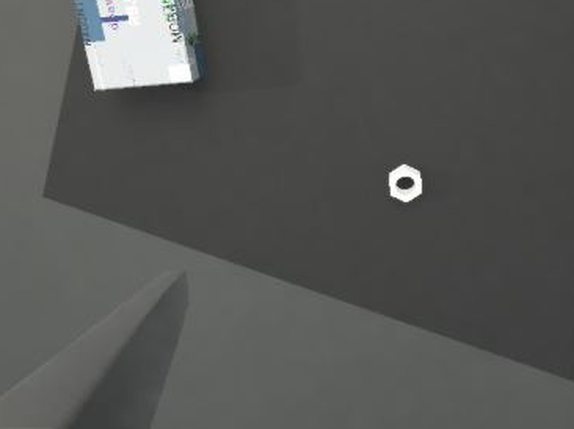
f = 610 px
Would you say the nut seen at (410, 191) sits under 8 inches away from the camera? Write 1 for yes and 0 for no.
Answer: 0
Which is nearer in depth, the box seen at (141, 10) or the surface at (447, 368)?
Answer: the box seen at (141, 10)
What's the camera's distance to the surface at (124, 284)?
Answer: about 14.6 inches
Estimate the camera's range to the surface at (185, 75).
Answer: about 11.5 inches
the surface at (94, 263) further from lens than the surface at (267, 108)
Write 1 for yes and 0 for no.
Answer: 1
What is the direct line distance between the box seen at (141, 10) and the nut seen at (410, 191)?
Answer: about 6.2 inches
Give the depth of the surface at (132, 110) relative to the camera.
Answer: about 12.9 inches
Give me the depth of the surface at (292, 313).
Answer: about 14.3 inches
